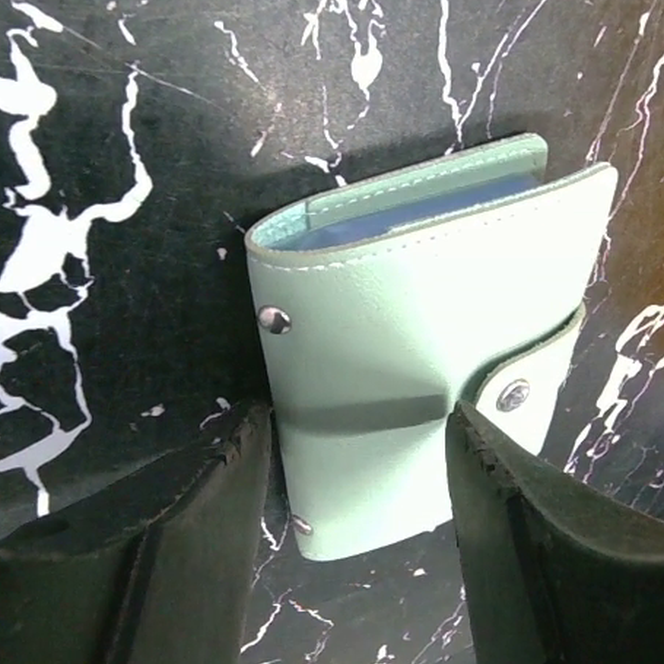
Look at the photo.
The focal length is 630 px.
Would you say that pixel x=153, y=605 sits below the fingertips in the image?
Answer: yes
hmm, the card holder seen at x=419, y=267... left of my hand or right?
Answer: right
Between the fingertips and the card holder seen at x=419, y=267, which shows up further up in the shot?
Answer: the card holder seen at x=419, y=267
